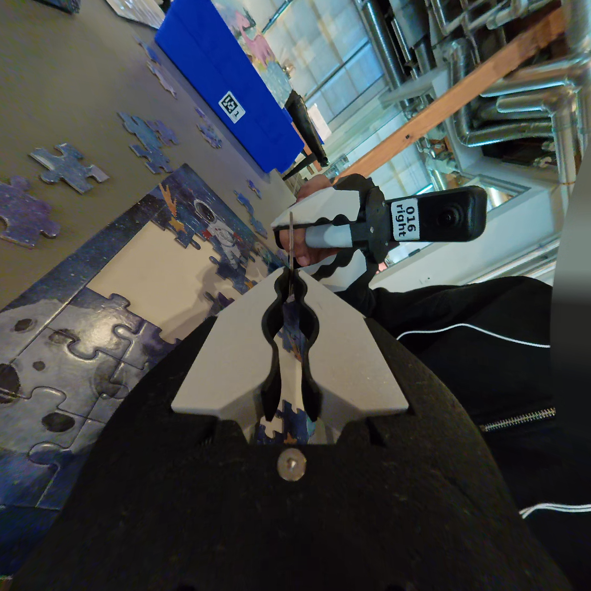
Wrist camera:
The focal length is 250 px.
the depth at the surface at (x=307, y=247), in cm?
26 cm.

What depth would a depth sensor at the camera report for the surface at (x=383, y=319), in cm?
42 cm.

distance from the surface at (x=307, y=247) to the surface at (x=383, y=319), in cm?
23 cm.

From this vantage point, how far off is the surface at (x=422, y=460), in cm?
5 cm.

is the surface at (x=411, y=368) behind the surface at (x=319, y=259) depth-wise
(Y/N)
N.

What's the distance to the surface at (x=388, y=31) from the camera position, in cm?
473 cm.

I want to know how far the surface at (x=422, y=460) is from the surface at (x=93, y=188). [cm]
22 cm.

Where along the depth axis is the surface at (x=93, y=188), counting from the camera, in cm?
16 cm.

